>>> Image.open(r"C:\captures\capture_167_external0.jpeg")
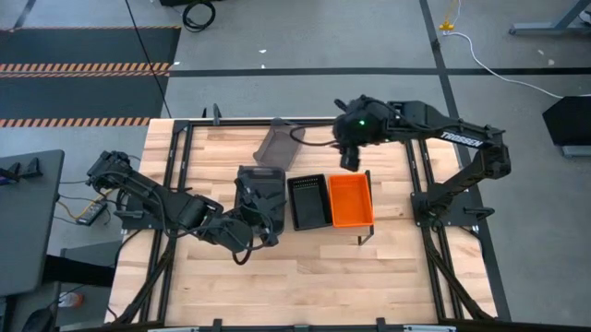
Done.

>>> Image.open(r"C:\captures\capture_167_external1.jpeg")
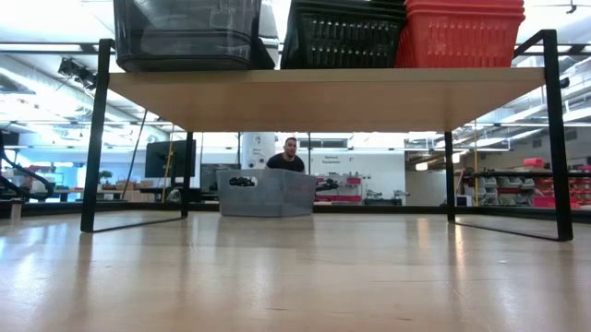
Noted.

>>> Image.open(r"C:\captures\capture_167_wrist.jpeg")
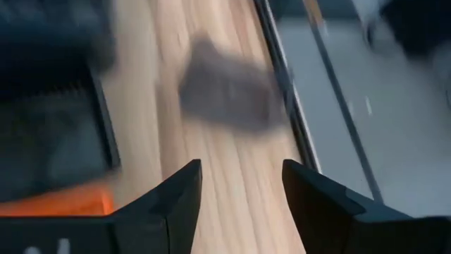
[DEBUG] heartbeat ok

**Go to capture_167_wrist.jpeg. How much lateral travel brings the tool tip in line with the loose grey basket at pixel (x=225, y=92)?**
Left by 0.7cm

